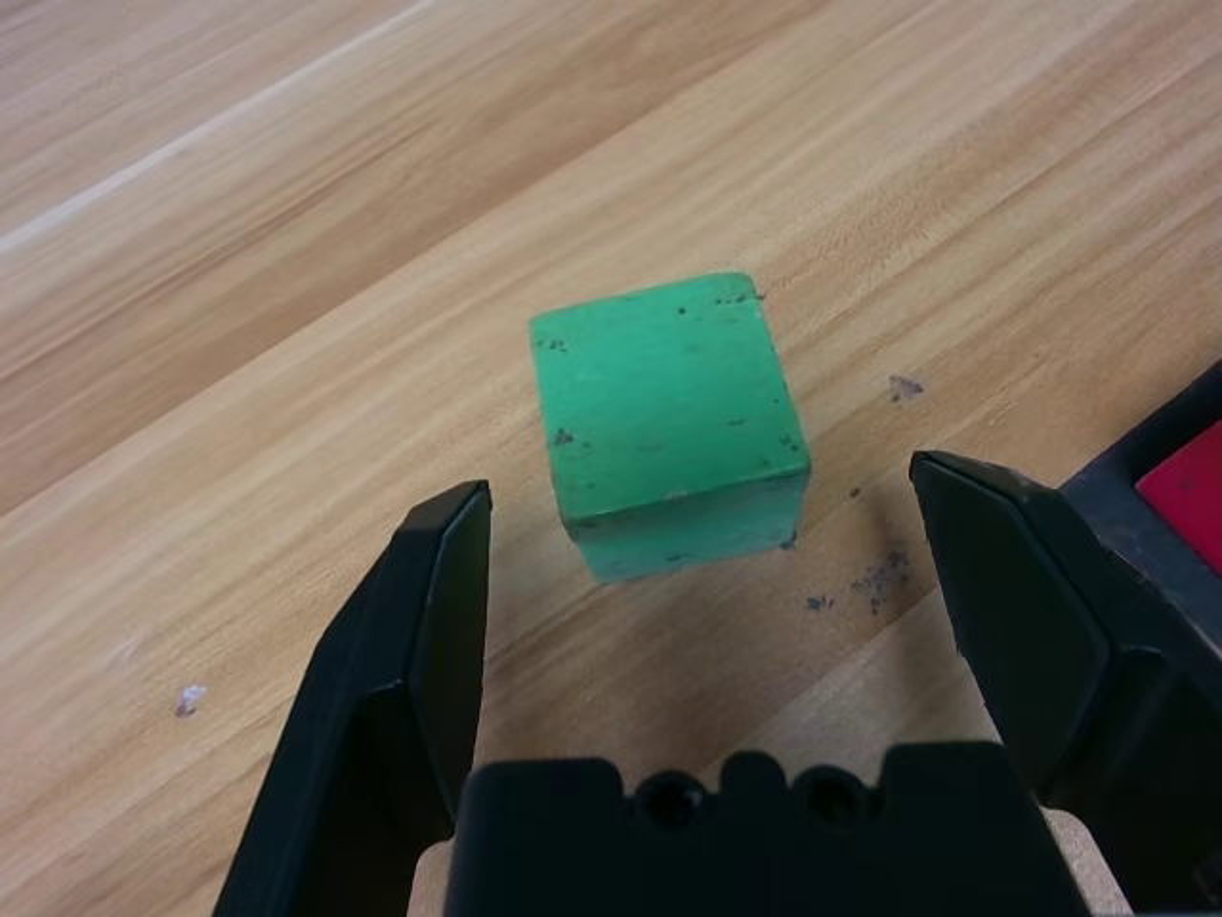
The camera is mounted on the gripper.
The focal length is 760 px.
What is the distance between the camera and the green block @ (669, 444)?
Estimated at 5 inches.
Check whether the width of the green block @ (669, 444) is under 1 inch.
No.
